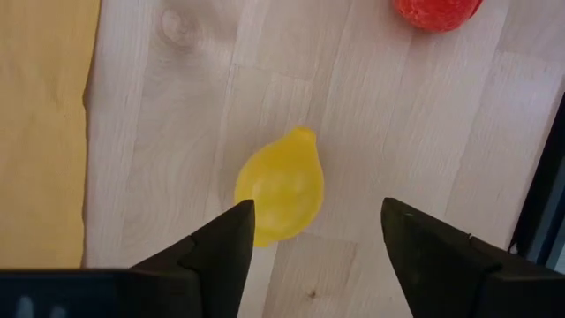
1. The red toy tomato @ [438, 16] remains still. In the picture, must the yellow toy lemon travel down or up to get to it?
Up.
2. In this photo, with respect to the red toy tomato @ [438, 16], does the yellow toy lemon appear left or right?
Left.
3. After a forward step of 12 cm, would the gripper's fingertips sit short of the red toy tomato @ [438, 16]? (yes/no)
No.
